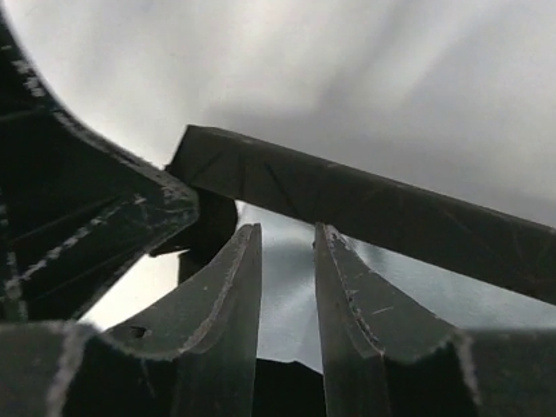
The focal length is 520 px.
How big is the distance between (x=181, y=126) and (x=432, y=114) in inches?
4.02

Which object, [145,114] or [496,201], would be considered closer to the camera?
[496,201]

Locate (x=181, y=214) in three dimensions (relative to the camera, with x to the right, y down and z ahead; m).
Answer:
(-0.033, 0.002, 0.178)

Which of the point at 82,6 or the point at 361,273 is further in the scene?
the point at 82,6

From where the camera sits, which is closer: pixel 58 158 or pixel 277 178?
pixel 58 158

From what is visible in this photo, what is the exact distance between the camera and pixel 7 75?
110 mm

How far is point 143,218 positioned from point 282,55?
0.082 m

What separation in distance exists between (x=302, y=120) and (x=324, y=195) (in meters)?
0.042

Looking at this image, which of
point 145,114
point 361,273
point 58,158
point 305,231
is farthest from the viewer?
point 145,114

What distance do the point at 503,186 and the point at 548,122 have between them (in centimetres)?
2.4

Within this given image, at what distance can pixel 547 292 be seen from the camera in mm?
144

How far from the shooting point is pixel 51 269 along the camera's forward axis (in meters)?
0.141

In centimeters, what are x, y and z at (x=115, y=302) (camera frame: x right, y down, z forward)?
(-7.2, 4.1, 23.5)

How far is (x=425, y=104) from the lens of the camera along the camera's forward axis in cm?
17.6

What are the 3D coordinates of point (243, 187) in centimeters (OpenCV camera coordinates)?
(-1.1, -0.7, 17.7)

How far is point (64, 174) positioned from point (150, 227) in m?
0.039

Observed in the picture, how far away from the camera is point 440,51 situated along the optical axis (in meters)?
0.173

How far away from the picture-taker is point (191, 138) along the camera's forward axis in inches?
7.28

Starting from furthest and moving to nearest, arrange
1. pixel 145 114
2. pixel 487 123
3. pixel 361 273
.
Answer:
pixel 145 114 > pixel 487 123 > pixel 361 273

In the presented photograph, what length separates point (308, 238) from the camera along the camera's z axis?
19.5 cm

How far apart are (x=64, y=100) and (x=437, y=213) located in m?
0.180

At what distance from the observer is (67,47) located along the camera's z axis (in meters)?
0.241

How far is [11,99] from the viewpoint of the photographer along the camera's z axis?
0.115 metres
